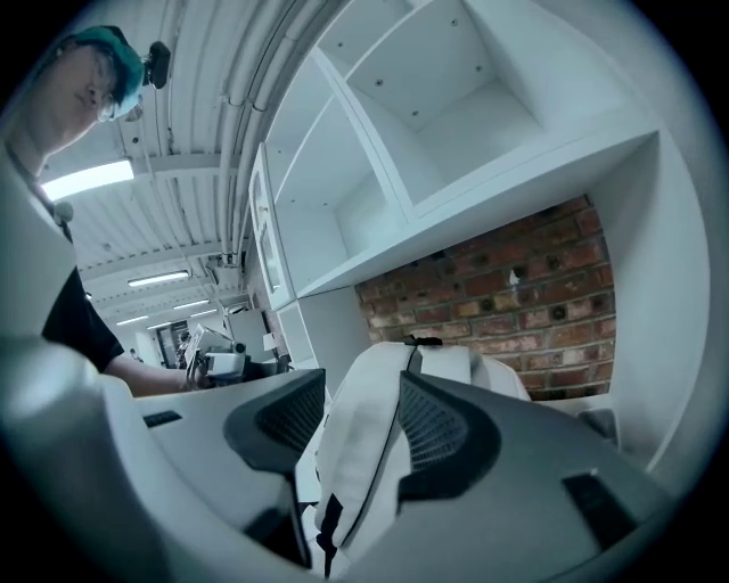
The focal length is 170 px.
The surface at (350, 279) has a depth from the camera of 43.5 cm.
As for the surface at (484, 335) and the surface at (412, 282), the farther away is the surface at (412, 282).
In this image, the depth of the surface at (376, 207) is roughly 51.1 cm.
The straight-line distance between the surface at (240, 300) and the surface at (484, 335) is 374.0 cm.
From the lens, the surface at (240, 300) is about 297.6 cm away.
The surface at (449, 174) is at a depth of 33.1 cm.
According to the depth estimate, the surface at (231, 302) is 289.4 cm from the camera.
